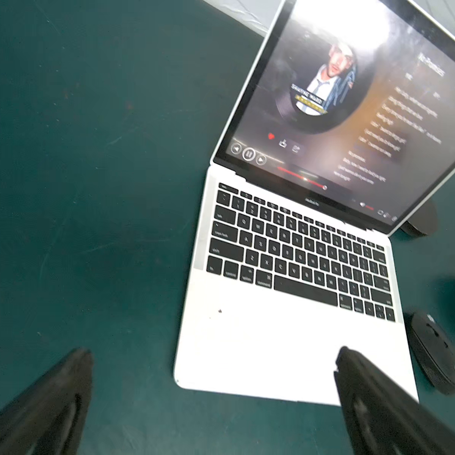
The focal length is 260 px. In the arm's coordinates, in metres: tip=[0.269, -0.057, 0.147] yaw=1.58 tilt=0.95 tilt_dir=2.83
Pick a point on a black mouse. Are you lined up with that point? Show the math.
Black mouse: pixel (443, 364)
Where the gripper would land if lowered straight down: (149, 352)
Error right in the image ≈ 0.365 m
Error up in the image ≈ -0.020 m
Image right, in the arm's axes = (cos(yaw), sin(yaw)) = (cos(1.58), sin(1.58)) = (-0.009, 1.000)
Image up, in the arm's axes = (-sin(yaw), cos(yaw)) = (-1.000, -0.009)
Move = error right × image right + error up × image up = 0.365 × (-0.009, 1.000) + (-0.020) × (-1.000, -0.009) = (0.017, 0.365) m
Target = tip + move = (0.269, -0.057) + (0.017, 0.365) = (0.286, 0.308) m
Distance to move = √(0.017² + 0.365²) = 0.365 m
Lined up (within 0.02 m)? 0.365 ≥ 0.02, so no
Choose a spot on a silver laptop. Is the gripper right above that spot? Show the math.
Silver laptop: pixel (369, 105)
Where the gripper would land if lowered straight down: (149, 352)
Error right in the image ≈ 0.176 m
Error up in the image ≈ 0.208 m
Image right, in the arm's axes = (cos(yaw), sin(yaw)) = (cos(1.58), sin(1.58)) = (-0.009, 1.000)
Image up, in the arm's axes = (-sin(yaw), cos(yaw)) = (-1.000, -0.009)
Move = error right × image right + error up × image up = 0.176 × (-0.009, 1.000) + 0.208 × (-1.000, -0.009) = (-0.210, 0.174) m
Target = tip + move = (0.269, -0.057) + (-0.210, 0.174) = (0.059, 0.117) m
Distance to move = √((-0.210)² + 0.174²) = 0.273 m
Lined up (within 0.02 m)? 0.273 ≥ 0.02, so no
